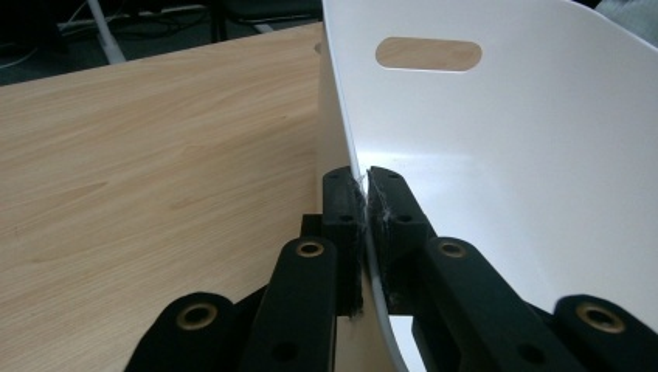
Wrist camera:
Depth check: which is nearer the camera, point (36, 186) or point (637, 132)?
point (637, 132)
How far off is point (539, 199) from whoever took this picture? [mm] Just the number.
258
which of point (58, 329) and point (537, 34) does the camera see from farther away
point (537, 34)
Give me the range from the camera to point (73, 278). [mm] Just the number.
219
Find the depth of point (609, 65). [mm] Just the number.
209
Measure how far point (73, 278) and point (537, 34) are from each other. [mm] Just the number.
359
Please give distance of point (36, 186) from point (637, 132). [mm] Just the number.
423
